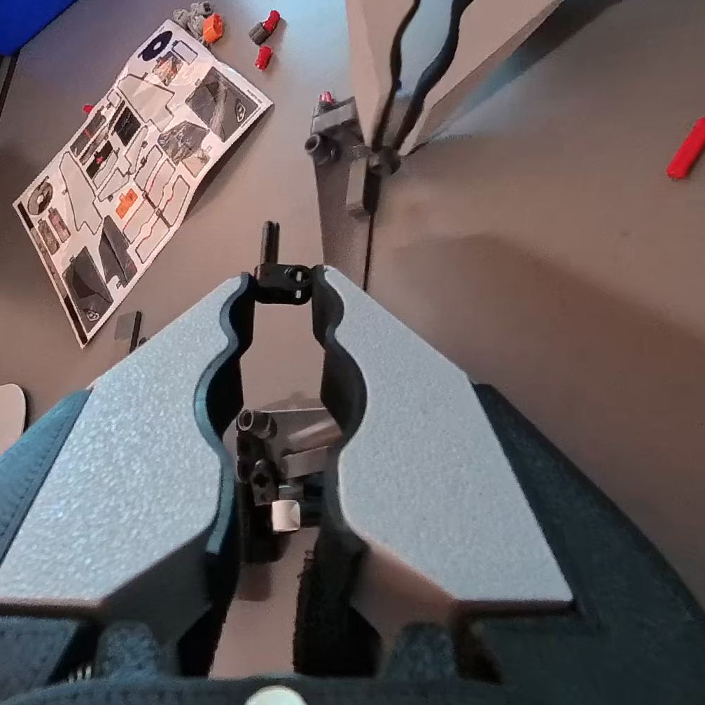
closest to lens, the red beam at column 692, row 148 or the point at column 200, row 169 ... the red beam at column 692, row 148
distance the sticker sheet at column 140, row 171 to the red beam at column 692, row 148 ... 0.25 m
direct distance the point at column 200, row 169–the point at column 273, row 510 ... 0.17 m
the sticker sheet at column 140, row 171 z distance from camera ... 0.29 m
the point at column 521, row 508 observed depth ... 0.08 m
